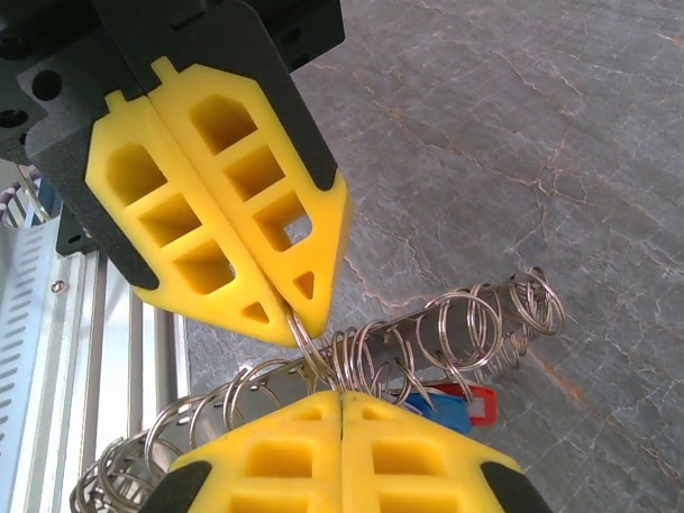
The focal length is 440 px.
Compute the norm of the vector from the surface at [449, 236] to the surface at [576, 97]. Reply in plain English.
Answer:
About 14.6 cm apart.
Depth reading at the surface at [474, 181]? Reply in plain English.
Answer:
Its depth is about 28.8 cm.
I want to know how far the surface at [449, 236] is from the camera. Reply in plain English.
Answer:
Approximately 27.0 cm.
